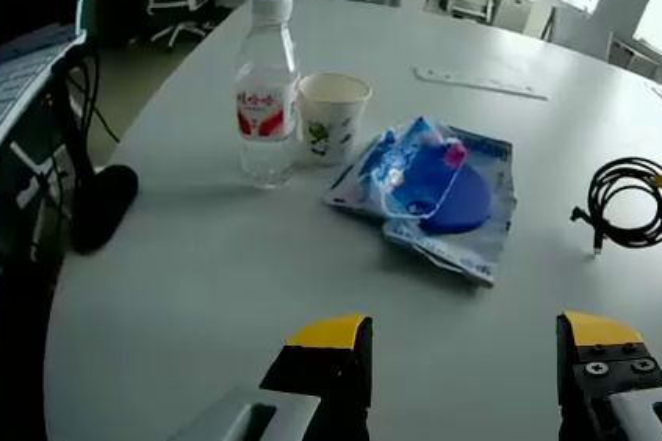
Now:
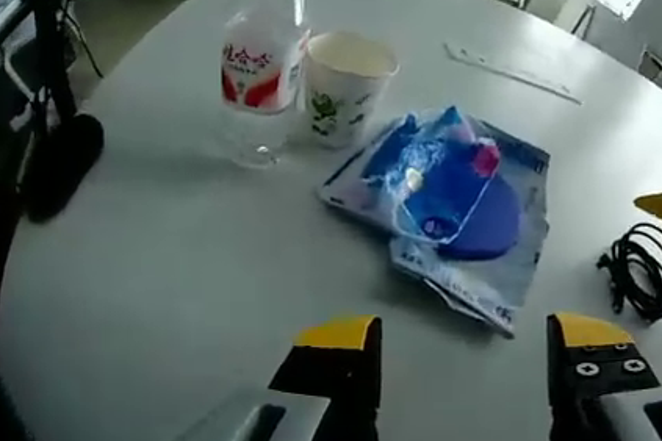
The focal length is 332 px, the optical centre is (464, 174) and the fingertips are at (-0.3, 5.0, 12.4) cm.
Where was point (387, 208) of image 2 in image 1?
[377, 198]
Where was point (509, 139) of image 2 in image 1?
[474, 137]
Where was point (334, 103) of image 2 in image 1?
[325, 128]
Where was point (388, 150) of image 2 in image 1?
[373, 158]
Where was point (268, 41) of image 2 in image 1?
[272, 85]
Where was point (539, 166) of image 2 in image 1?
[503, 154]
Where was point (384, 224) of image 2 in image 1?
[376, 211]
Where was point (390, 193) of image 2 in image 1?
[377, 185]
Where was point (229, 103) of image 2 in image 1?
[245, 136]
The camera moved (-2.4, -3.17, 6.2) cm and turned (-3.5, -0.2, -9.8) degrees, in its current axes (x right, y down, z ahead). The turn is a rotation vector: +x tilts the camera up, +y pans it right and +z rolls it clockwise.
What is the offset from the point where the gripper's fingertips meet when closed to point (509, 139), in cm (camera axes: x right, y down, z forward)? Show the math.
In image 1: (474, 137)
Lens distortion: small
With the camera's turn undone = (474, 137) rotated by (3.5, 0.2, 9.8) degrees = (483, 119)
Parallax in x = 483 − 509 = -26 px
Pixels from centre = 483 − 464 = 19 px
Depth = (focal length × move right − pixels from centre × move ahead) ÷ parallax = (332 × (-2.4) − 19 × 6.2) ÷ (-26) = (-796.8 − 117.8) ÷ (-26) = -914.6 ÷ (-26) = 35.2 cm
Right of the camera = (x − centre x) × depth ÷ focal length = (509 − 464) × 35.2 ÷ 332 = 4.8 cm
Down from the camera = (y − centre y) × depth ÷ focal length = (139 − 174) × 35.2 ÷ 332 = -3.7 cm
Offset = (right, down, depth) − fingertips = (4.8, -3.7, 35.2) − (-0.3, 5.0, 12.4) = (5.1, -8.7, 22.8) cm
Between the fingers? no
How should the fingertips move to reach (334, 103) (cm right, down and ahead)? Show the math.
In image 1: (325, 128)
Lens distortion: too large to triangulate
Estimated depth ≈ 22.9 cm
Right of the camera ≈ -9.7 cm
Down from the camera ≈ -5.2 cm
Offset = (right, down, depth) − fingertips = (-9.7, -5.2, 22.9) − (-0.3, 5.0, 12.4) = (-9.4, -10.2, 10.5) cm
Between the fingers? no
